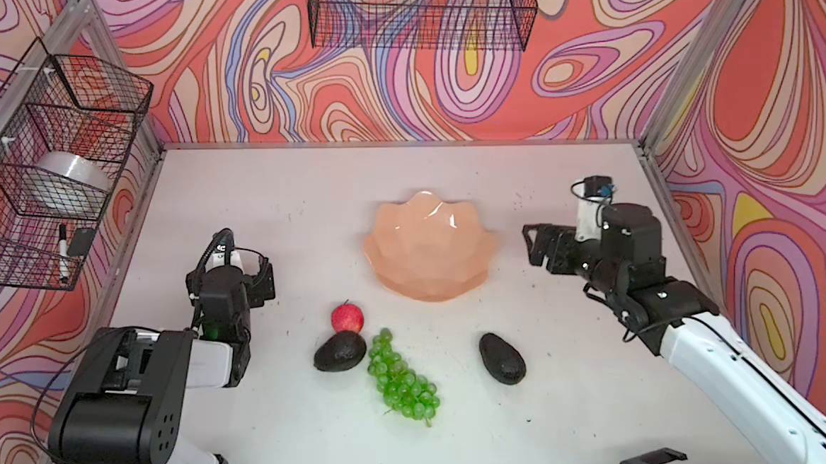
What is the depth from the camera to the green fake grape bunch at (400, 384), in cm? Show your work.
Edges: (368, 353), (431, 416)
True span ≈ 14.3 cm
Span in the image = √((431 - 368)² + (416 - 353)²) = 89 px
Focal length ≈ 520 px
Distance = focal length × true span / span in the image = 520 × 14.3 / 89 = 83.6 cm
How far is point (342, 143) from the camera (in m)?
1.28
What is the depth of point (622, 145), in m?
1.28
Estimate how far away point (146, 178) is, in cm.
122.5
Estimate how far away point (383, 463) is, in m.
0.80
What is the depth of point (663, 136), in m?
1.24
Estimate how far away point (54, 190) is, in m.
0.72
